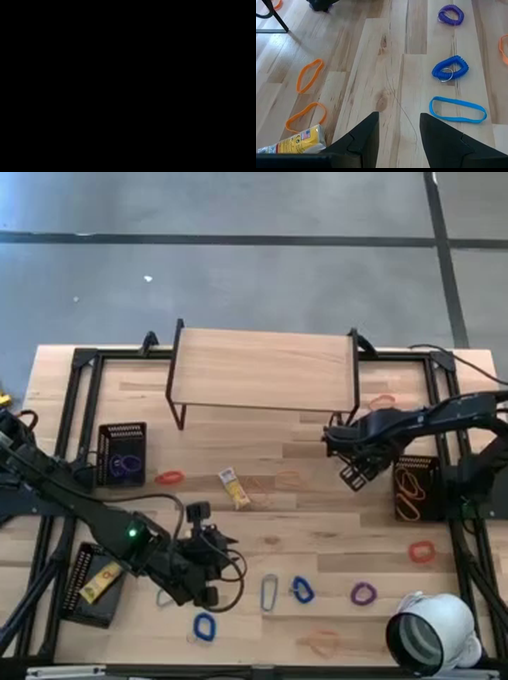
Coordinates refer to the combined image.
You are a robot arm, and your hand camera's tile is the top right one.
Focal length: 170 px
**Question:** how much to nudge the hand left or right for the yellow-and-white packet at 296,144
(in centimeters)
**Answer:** left 13.0cm

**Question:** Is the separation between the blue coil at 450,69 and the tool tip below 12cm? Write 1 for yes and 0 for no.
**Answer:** 0

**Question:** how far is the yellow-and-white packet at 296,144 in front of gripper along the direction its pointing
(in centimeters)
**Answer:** roughly 9.1cm

